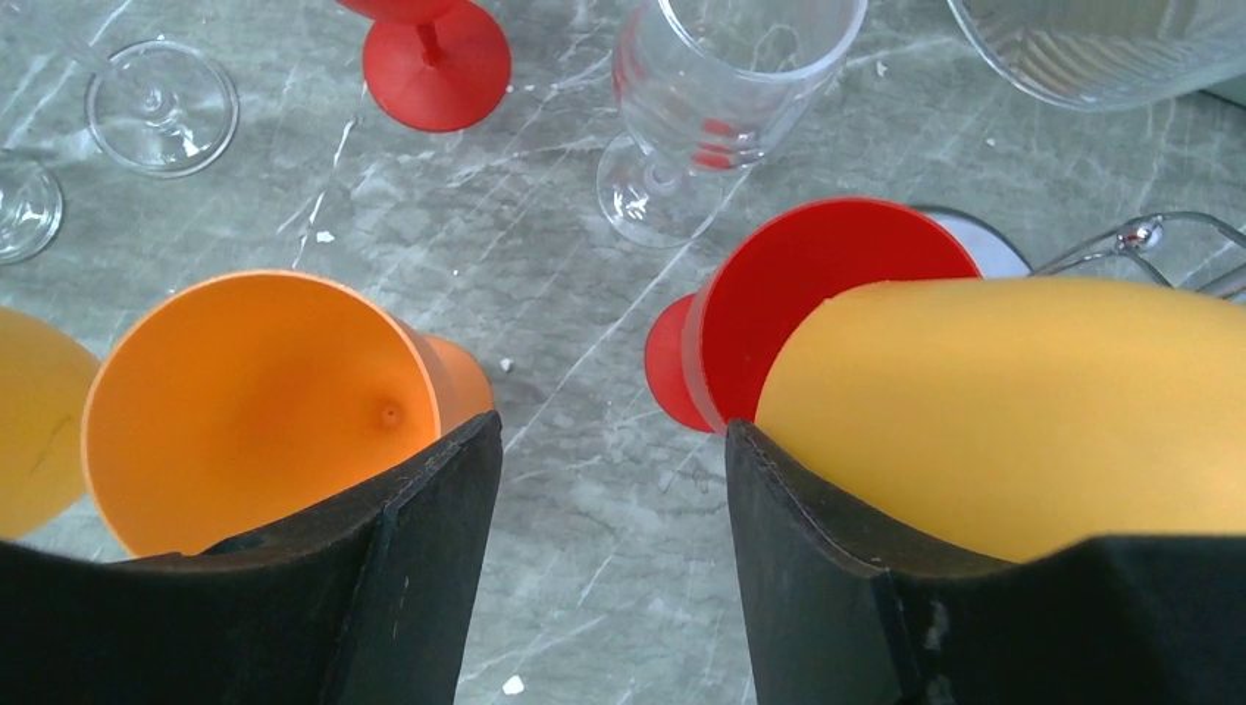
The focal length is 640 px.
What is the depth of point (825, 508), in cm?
9.0
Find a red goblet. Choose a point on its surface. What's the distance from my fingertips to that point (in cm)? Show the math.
Where the fingertips would meet: pixel (609, 429), depth ≈ 14.9 cm
Red goblet: pixel (434, 44), depth ≈ 31.3 cm
Forward = object depth − fingertip depth = 31.3 − 14.9 = 16.4 cm
Right of the fingertips ≈ -9.3 cm
Down from the fingertips ≈ -16.9 cm
Distance = √(forward² + right² + down²) = √(16.4² + (-9.3)² + (-16.9)²) = 25.3 cm
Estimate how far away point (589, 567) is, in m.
0.325
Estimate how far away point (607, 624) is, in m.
0.324
